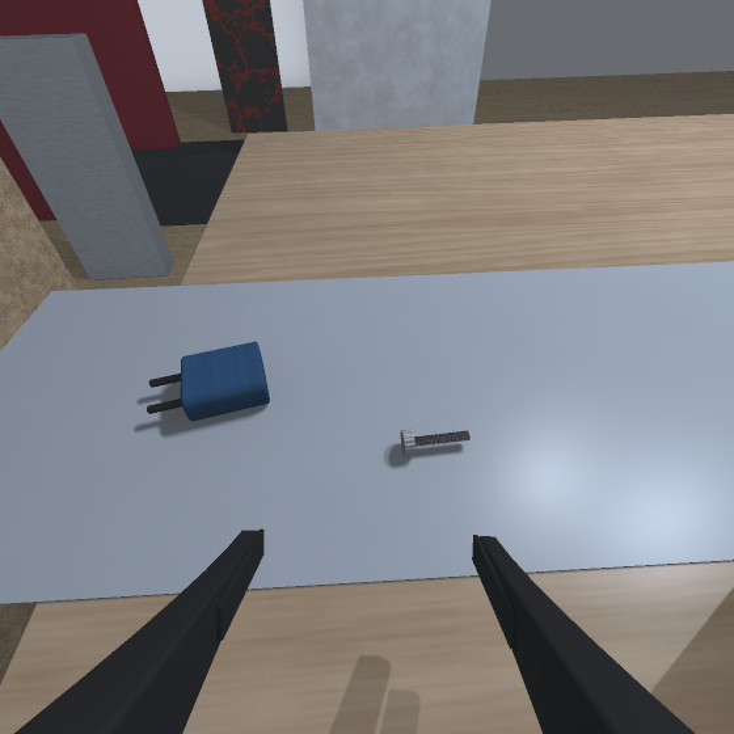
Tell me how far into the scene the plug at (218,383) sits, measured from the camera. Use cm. 20.8 centimeters
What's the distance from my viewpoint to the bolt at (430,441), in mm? 195 millimeters
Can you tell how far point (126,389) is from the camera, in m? 0.232 meters
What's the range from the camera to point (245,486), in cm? 18.8 centimeters
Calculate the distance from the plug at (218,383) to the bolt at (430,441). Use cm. 10.8 centimeters
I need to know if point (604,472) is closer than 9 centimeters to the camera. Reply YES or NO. NO
